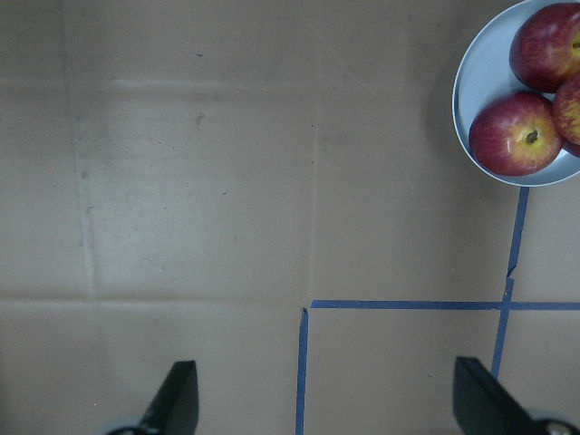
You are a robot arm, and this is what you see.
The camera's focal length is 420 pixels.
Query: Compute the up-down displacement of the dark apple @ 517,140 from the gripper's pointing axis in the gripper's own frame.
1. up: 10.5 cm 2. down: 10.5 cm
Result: 1. up: 10.5 cm
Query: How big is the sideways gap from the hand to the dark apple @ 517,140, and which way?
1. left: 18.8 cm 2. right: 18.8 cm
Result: 2. right: 18.8 cm
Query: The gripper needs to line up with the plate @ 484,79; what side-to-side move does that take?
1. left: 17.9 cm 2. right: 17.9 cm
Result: 2. right: 17.9 cm
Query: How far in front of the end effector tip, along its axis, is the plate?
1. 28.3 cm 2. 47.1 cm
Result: 1. 28.3 cm
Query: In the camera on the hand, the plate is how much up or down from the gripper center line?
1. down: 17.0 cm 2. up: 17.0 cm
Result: 2. up: 17.0 cm
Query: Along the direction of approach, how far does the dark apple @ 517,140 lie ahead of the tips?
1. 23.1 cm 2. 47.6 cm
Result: 1. 23.1 cm
